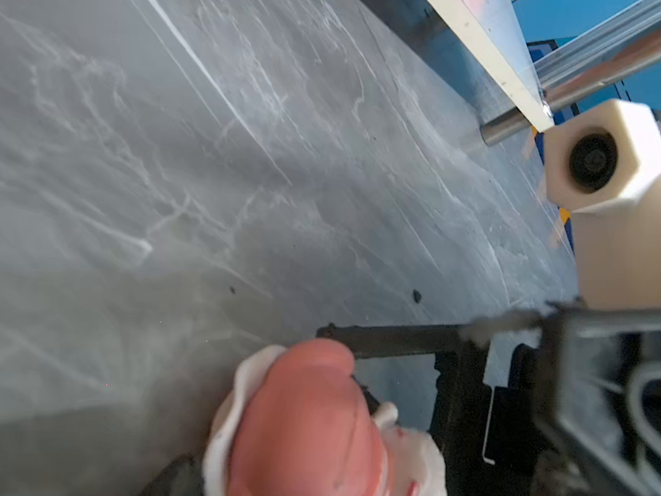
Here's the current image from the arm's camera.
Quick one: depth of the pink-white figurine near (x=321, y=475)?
That's 96 mm.

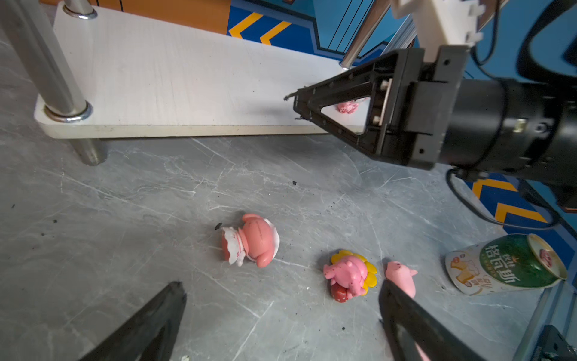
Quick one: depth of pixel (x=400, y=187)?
That's 424 mm.

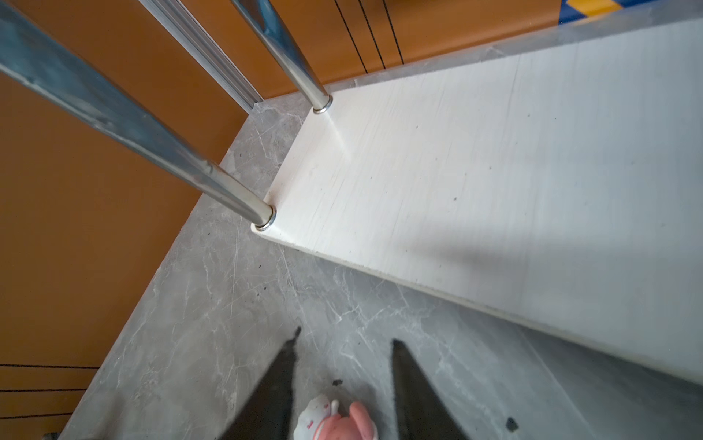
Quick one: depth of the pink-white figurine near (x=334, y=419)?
That's 191 mm.

